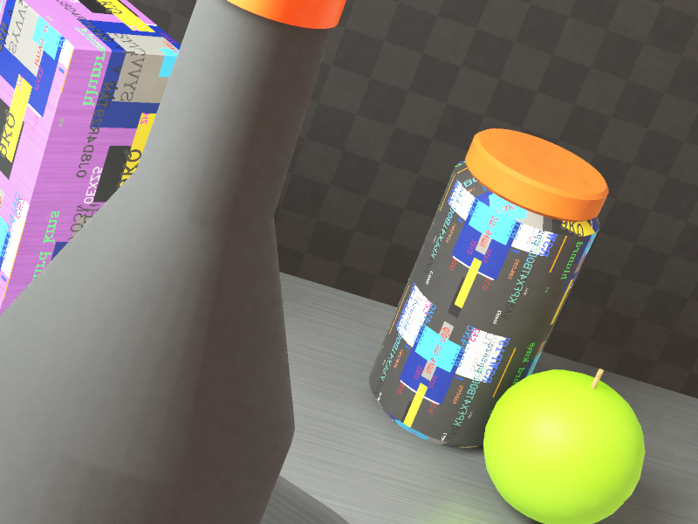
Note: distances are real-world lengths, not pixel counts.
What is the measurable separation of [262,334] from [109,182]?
14.02 inches

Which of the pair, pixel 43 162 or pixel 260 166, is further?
pixel 43 162

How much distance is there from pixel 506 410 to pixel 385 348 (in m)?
0.084

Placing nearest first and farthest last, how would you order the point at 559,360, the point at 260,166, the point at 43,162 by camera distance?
the point at 260,166, the point at 43,162, the point at 559,360

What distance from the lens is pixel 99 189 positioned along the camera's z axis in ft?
2.177

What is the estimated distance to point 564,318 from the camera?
37.25 inches

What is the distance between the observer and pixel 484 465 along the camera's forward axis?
2.438 feet

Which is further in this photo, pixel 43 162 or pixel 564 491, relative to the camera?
pixel 564 491

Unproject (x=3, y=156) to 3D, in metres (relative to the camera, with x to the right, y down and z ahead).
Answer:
(-0.155, -0.047, 0.658)

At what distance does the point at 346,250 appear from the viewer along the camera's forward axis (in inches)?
36.29

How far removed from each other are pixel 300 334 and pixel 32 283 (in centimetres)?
46.8

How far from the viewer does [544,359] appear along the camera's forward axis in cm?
87.6

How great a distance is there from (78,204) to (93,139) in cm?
3.3

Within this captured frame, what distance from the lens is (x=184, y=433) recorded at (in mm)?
314

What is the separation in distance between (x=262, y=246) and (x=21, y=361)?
58 mm

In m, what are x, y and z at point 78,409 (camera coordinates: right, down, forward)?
(-0.058, 0.031, 0.311)

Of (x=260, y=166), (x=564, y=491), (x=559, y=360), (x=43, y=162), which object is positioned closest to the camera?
(x=260, y=166)

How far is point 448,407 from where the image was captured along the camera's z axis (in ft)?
2.392

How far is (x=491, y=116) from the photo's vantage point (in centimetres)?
88.5

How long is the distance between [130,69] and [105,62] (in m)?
0.014

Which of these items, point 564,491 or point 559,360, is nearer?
point 564,491

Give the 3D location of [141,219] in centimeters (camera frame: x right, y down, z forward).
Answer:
(-4.4, -0.9, 31.3)

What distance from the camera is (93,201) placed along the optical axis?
2.182 ft
